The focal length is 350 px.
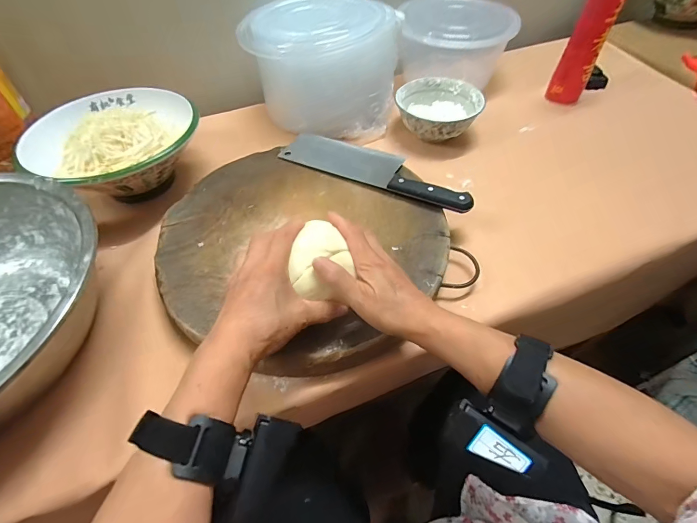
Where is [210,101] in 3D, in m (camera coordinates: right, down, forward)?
(-0.355, -0.410, 0.900)

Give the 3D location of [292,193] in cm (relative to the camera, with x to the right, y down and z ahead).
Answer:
(-7.8, -9.4, 48.8)

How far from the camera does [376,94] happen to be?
0.613m

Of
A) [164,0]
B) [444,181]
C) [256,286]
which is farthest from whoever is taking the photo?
[164,0]

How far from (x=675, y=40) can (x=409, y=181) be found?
915 millimetres

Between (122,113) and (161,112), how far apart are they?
0.326 feet

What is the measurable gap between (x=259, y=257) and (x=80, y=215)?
0.735 ft

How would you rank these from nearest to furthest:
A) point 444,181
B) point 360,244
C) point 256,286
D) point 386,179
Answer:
1. point 256,286
2. point 360,244
3. point 386,179
4. point 444,181

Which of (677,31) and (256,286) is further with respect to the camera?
(677,31)

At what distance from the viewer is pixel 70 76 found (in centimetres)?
67.2

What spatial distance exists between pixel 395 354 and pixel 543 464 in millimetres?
157

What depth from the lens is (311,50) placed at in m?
0.560

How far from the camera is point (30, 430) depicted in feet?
1.078

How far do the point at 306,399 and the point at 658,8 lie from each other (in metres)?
1.227

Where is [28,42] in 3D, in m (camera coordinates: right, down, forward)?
(-0.548, -0.375, 0.600)

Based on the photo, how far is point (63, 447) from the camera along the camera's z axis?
0.329m

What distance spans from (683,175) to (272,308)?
0.793 metres

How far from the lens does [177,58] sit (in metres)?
0.827

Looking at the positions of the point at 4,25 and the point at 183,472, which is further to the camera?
the point at 4,25

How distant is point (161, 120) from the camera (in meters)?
0.580

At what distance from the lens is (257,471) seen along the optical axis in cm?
24.9

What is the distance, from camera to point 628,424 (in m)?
0.233
